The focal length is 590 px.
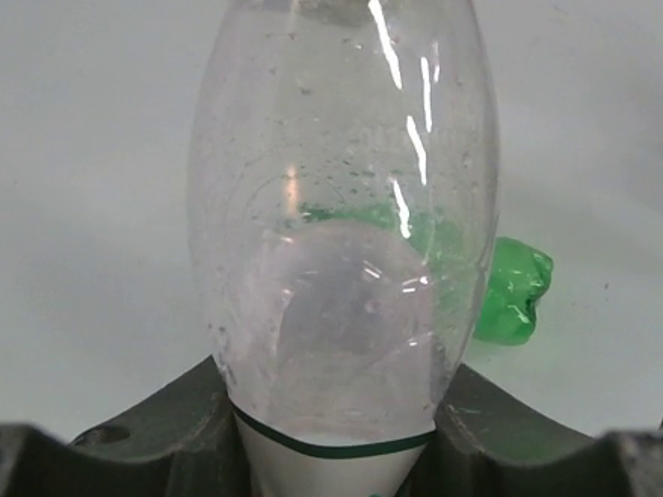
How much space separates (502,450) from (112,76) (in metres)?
0.50

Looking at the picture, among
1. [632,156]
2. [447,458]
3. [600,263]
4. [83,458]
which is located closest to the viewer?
[83,458]

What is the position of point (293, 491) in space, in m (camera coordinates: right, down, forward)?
(-0.006, 0.036, 0.086)

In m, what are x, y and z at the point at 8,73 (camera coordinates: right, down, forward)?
(-0.277, -0.150, 0.508)

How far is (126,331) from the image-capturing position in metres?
0.38

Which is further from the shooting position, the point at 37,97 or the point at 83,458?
the point at 37,97

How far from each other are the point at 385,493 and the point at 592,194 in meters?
0.36

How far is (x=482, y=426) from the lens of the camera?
0.08 m

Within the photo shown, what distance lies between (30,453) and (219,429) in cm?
4.4

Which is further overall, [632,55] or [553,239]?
[632,55]

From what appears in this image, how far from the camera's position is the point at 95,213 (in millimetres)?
429

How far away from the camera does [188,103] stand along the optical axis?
18.53 inches

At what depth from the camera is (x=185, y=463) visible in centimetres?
6.4

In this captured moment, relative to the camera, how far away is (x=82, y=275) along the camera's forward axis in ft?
1.33

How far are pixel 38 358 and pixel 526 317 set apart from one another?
0.30m

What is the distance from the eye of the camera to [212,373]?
10.2 cm

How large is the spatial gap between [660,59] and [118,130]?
1.389ft

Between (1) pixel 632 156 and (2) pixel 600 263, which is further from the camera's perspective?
(1) pixel 632 156

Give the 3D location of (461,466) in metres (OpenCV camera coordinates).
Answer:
(0.015, 0.025, 0.068)

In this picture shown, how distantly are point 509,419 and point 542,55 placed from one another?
0.44 m

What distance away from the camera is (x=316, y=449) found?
80 mm

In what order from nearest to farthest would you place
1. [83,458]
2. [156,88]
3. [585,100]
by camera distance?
[83,458], [585,100], [156,88]

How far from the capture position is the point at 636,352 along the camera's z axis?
0.34m
